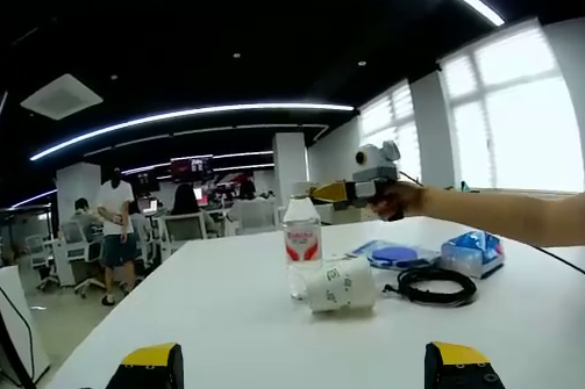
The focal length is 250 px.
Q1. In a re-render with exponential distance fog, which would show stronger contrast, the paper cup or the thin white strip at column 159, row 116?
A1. the paper cup

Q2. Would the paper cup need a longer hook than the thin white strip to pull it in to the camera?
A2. no

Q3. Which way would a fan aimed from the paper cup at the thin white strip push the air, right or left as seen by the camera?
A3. left

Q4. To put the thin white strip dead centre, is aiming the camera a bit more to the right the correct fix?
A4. no

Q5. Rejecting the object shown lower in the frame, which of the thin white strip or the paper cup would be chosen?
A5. the thin white strip

